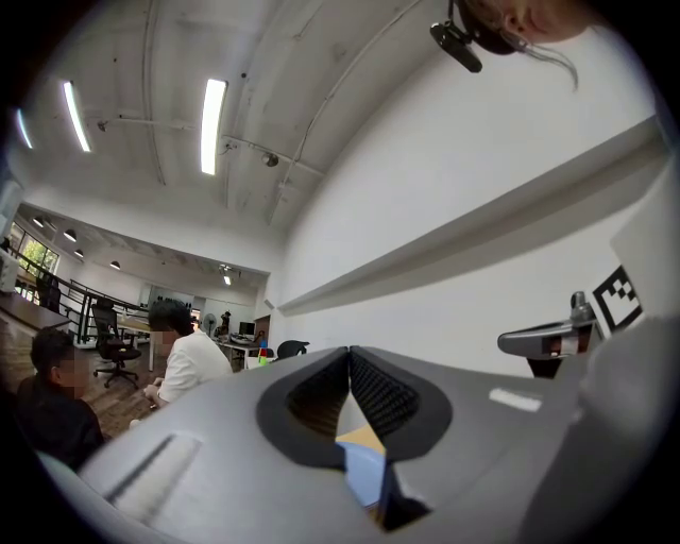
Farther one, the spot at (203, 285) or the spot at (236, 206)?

Of the spot at (203, 285) and the spot at (236, 206), the one sitting further away is the spot at (203, 285).

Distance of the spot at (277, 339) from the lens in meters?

From the lens, the spot at (277, 339) is about 2.39 metres away.

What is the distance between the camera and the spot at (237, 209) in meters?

The spot at (237, 209) appears at a camera distance of 2.69 metres.

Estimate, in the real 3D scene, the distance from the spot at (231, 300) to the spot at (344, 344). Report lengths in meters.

The distance of the spot at (231, 300) from the spot at (344, 344) is about 5.02 metres.

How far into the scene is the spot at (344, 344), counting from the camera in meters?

The camera is separated from the spot at (344, 344) by 1.09 metres.

